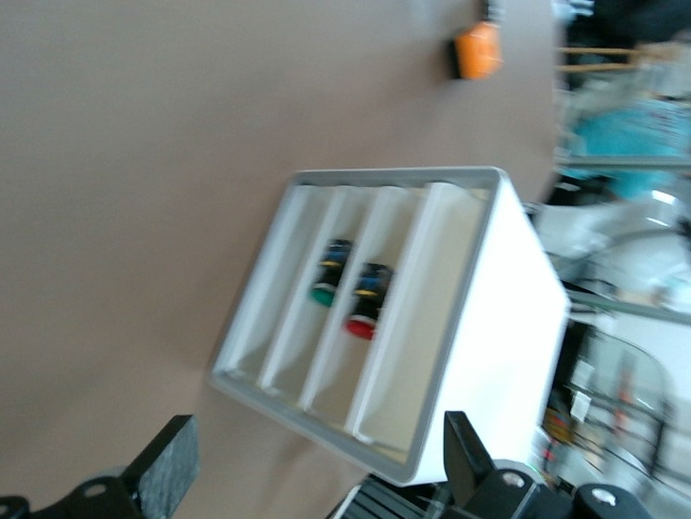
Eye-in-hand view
Find the distance between the green-capped button and the camera. Use a full sentence. The estimated depth of the green-capped button from the camera is 481 millimeters.
Is there a red-capped button in this image? Yes.
